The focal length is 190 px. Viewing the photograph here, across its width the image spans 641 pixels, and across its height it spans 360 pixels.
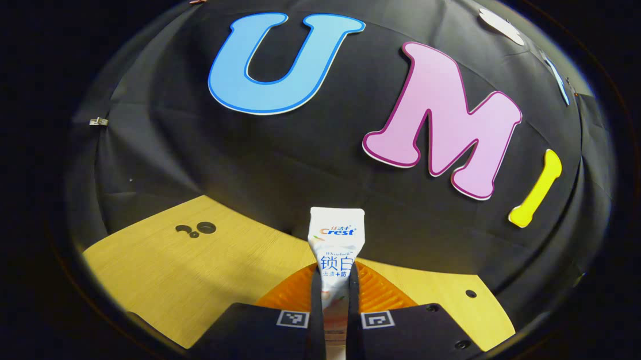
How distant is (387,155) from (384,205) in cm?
11.9

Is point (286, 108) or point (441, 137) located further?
point (286, 108)

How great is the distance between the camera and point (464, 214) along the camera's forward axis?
1.069ft

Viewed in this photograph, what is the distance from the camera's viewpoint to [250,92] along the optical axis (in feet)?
1.07

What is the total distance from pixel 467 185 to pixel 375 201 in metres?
0.21

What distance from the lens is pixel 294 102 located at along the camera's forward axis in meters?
0.32

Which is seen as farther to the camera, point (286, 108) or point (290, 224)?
point (290, 224)

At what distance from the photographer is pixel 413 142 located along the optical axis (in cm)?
30.0

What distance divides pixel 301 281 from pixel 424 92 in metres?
0.36

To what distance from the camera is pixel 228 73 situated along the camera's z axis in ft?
1.04

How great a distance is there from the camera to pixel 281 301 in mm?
80

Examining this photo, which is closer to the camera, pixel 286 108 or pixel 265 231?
pixel 286 108

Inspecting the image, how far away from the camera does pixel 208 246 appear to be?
33.7 cm

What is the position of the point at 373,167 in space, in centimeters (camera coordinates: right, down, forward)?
(10.0, -2.8, 33.9)

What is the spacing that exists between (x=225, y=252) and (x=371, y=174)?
0.37 m

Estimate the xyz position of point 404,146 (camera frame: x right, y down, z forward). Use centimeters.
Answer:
(15.2, -7.1, 30.7)

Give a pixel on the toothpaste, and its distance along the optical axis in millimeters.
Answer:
[336, 247], 133 millimeters

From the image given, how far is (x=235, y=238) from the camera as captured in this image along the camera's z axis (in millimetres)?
403
